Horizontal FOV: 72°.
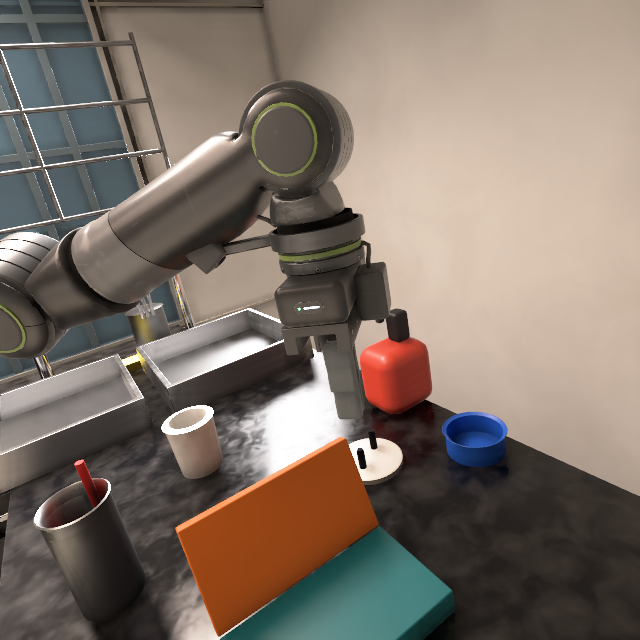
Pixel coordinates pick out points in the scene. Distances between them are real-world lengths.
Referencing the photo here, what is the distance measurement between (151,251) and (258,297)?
1730 mm

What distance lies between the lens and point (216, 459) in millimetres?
782

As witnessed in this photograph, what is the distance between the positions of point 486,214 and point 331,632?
1106 millimetres

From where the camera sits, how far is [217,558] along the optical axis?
468 millimetres

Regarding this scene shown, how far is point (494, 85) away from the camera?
109.5cm

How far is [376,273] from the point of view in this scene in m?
0.306

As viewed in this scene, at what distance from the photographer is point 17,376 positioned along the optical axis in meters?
1.552

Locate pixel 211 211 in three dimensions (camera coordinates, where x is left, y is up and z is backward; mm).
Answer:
(74, 74, -298)

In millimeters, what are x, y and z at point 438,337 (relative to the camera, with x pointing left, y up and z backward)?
(-427, -63, -1574)

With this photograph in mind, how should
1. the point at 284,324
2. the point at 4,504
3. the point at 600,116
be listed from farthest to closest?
the point at 600,116 > the point at 4,504 > the point at 284,324

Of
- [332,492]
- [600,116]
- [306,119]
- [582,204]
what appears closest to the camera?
[306,119]

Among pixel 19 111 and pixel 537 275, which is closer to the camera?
pixel 537 275

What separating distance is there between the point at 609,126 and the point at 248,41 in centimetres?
147.4

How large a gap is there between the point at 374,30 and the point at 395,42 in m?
0.104

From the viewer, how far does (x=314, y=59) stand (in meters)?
1.646

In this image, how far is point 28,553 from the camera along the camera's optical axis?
0.673 metres

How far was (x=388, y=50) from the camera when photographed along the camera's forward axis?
1.339 m

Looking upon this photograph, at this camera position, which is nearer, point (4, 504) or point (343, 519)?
point (343, 519)

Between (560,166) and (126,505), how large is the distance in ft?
3.784

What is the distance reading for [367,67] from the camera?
56.47 inches

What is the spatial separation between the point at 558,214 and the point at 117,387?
1.237m

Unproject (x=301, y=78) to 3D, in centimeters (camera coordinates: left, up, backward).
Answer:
(7.4, 96.8, -175.2)

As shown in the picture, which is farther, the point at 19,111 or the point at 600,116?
the point at 19,111
